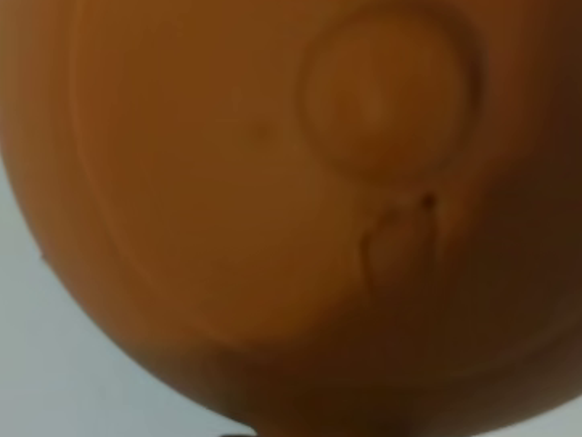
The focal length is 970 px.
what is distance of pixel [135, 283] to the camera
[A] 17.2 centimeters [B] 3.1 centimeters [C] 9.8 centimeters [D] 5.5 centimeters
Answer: C
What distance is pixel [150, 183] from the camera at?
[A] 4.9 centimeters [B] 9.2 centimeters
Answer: B
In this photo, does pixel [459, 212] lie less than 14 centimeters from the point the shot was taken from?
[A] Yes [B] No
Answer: A
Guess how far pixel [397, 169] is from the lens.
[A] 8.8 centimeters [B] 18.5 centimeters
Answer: A
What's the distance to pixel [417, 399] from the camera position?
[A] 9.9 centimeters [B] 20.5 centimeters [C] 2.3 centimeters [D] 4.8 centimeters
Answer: A
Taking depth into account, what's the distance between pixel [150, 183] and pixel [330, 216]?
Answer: 1.7 centimeters.
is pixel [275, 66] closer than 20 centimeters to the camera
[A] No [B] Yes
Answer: B
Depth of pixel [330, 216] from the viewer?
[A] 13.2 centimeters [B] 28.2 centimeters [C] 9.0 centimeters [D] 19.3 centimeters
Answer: C
